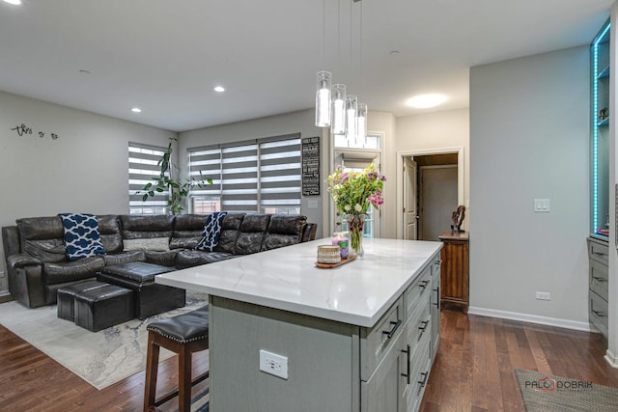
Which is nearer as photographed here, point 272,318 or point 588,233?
point 272,318

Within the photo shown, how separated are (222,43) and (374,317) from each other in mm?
2923

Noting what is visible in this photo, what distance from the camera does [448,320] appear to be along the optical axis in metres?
3.38

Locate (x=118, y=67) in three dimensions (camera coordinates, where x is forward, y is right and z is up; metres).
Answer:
(3.48, -2.09, 1.52)

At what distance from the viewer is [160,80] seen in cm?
386

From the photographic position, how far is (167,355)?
2529mm

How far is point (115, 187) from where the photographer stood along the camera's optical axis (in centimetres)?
552

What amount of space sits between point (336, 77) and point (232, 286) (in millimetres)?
3224

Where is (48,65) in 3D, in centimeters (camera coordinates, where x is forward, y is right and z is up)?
(342, -280, 152)

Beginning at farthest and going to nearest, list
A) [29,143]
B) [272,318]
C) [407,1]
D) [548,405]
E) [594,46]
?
[29,143] → [594,46] → [407,1] → [548,405] → [272,318]

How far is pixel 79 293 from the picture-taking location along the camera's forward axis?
9.95 feet

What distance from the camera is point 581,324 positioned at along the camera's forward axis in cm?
308

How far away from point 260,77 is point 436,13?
2.07 meters

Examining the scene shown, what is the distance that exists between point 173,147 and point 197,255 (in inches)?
123

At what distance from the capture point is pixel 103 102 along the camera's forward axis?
470 centimetres

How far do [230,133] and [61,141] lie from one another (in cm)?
262

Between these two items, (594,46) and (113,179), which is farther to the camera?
(113,179)

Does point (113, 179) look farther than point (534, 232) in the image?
Yes

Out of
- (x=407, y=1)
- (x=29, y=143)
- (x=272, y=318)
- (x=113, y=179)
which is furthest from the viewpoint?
(x=113, y=179)

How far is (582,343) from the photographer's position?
9.18 feet

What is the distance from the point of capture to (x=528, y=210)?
330cm

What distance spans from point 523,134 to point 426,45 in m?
1.40

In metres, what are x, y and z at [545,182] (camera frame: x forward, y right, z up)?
(3.23, 2.40, 0.24)
